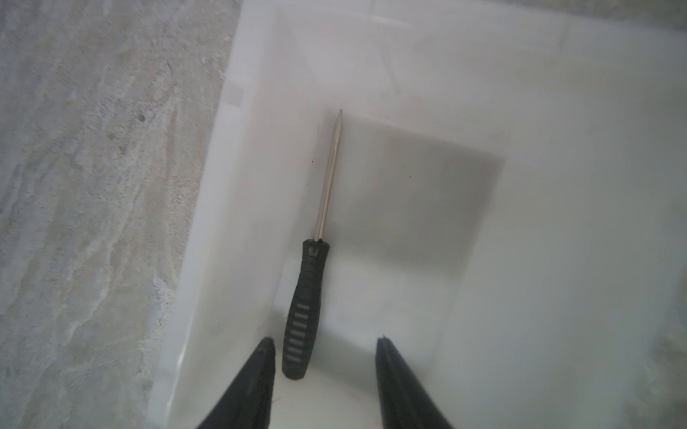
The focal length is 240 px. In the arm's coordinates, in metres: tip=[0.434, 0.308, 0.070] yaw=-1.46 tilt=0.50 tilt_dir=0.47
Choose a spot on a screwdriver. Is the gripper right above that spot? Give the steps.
Screwdriver: at (304, 310)
Spot straight below the gripper: (353, 302)
Gap right in the image ≈ -0.027 m
Gap up in the image ≈ -0.002 m
Image right, in the arm's axes = (cos(yaw), sin(yaw)) = (cos(-1.46), sin(-1.46)) = (0.111, -0.994)
Image up, in the arm's axes = (-sin(yaw), cos(yaw)) = (0.994, 0.111)
Move = gap right × image right + gap up × image up = -0.027 × (0.111, -0.994) + (-0.002) × (0.994, 0.111) = (-0.005, 0.027) m
New position = tip + move = (0.434, 0.308) + (-0.005, 0.027) = (0.429, 0.335) m
Distance to move = √((-0.005)² + 0.027²) = 0.027 m
Lined up (within 0.02 m)? 0.027 ≥ 0.02, so no
